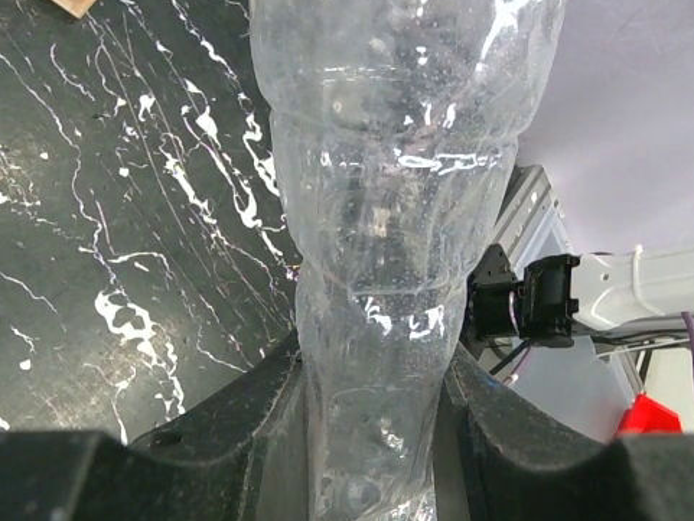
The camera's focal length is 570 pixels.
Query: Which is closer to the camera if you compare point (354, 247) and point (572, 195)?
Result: point (354, 247)
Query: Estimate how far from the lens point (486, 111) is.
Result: 3.2 inches
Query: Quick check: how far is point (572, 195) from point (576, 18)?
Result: 10.3 inches
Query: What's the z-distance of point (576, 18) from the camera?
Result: 26.0 inches
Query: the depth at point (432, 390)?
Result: 3.7 inches
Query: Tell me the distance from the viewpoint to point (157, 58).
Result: 16.5 inches
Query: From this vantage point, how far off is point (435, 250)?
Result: 3.5 inches
